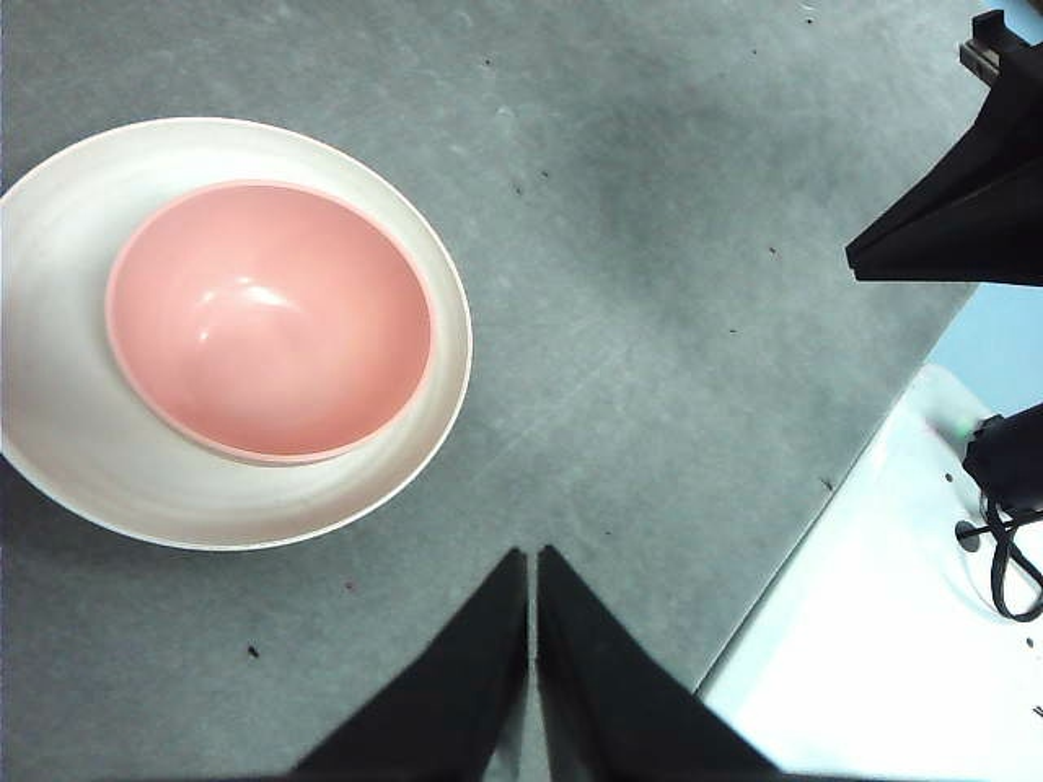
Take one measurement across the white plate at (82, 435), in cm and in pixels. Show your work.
True size ~ 16.9 cm
Edges: (234, 121), (237, 547)
Apparent size = sqrt((237 - 234)**2 + (547 - 121)**2) = 426 px
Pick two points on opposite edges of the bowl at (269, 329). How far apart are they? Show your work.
True size ~ 11.6 cm
Edges: (158, 210), (379, 431)
Apparent size = sqrt((379 - 158)**2 + (431 - 210)**2) = 313 px
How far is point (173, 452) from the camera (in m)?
0.272
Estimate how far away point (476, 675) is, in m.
0.082
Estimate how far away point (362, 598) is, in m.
0.315
